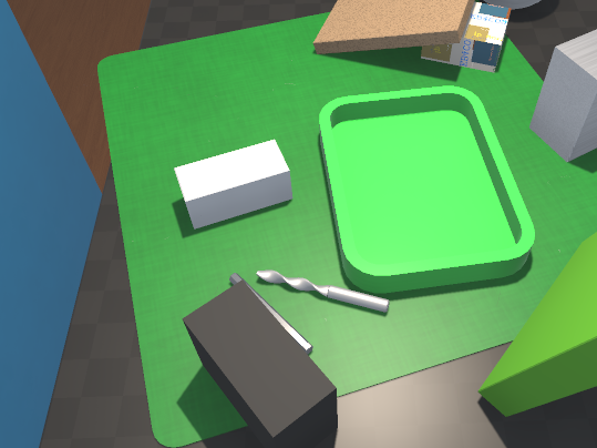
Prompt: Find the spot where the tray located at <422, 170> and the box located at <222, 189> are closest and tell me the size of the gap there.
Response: 0.025m

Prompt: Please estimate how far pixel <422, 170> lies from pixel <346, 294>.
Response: 0.113m

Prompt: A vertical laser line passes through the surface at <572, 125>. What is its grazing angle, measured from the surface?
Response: 0°

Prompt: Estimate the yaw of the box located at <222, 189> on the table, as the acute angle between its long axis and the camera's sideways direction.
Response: 20°

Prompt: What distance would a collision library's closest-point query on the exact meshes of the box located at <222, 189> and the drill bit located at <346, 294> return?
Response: 0.047m

